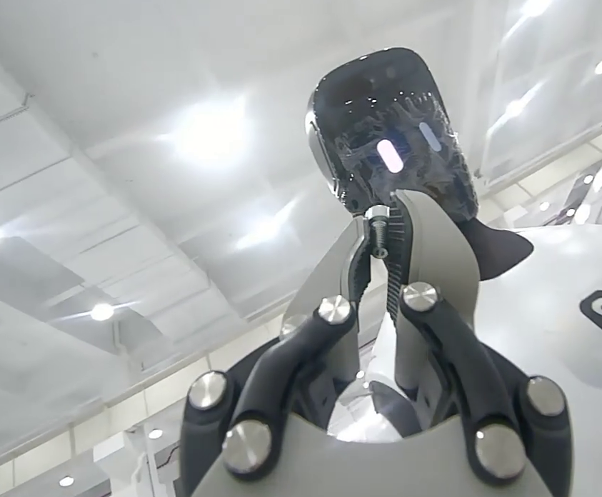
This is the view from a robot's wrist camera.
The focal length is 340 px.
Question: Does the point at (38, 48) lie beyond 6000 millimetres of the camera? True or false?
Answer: false

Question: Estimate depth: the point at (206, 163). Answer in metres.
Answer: 3.921 metres

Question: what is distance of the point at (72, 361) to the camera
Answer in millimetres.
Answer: 5034 millimetres

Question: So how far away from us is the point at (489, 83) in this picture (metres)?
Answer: 3.819 metres

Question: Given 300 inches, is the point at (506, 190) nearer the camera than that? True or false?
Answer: true

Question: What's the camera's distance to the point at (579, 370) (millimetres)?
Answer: 193 millimetres

